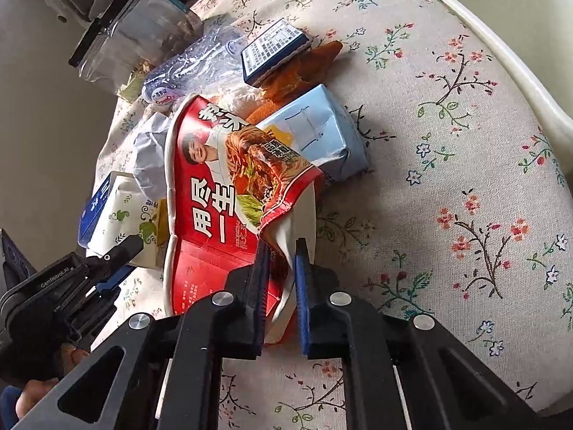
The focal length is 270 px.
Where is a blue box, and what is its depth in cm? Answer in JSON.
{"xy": [313, 125], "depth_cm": 15.8}
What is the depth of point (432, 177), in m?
0.138
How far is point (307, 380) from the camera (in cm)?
13.6
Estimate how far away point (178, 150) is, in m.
0.132
